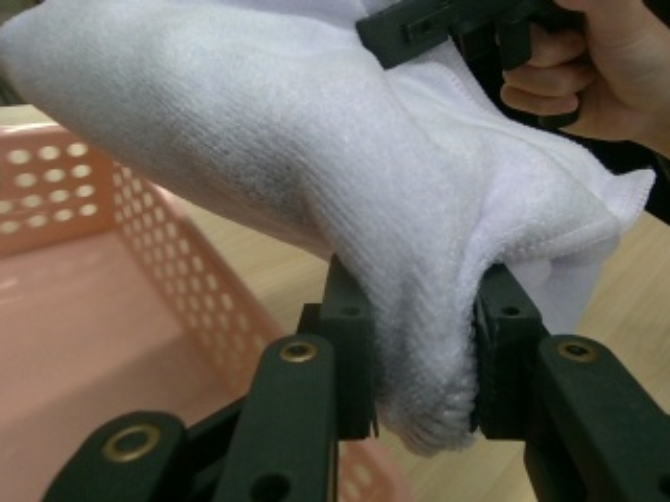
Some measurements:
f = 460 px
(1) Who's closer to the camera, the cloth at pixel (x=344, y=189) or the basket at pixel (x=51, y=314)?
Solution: cloth
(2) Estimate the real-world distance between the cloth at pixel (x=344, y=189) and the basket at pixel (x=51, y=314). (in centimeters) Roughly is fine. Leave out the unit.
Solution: 27
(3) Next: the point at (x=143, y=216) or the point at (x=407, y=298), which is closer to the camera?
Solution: point at (x=407, y=298)
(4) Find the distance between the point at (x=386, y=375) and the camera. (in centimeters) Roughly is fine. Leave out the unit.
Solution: 9
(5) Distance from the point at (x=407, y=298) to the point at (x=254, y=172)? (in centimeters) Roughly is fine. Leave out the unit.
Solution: 4
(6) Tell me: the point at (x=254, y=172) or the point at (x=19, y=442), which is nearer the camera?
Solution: point at (x=254, y=172)
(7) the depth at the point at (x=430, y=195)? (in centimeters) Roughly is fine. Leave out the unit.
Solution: 9
